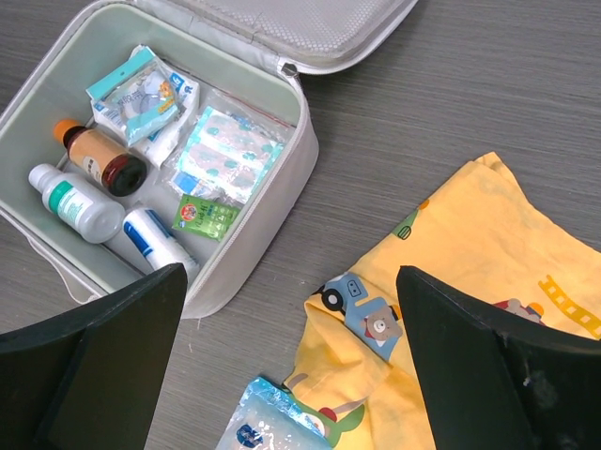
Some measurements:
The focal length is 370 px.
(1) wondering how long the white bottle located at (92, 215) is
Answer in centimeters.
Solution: 10.6 cm
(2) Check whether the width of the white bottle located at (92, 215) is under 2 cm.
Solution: No
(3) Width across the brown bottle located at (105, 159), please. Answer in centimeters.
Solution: 4.0 cm
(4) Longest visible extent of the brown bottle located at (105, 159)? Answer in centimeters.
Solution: 10.5 cm
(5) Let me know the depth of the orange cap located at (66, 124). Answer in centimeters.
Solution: 37.4 cm
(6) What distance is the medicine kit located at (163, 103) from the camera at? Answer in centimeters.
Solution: 36.1 cm
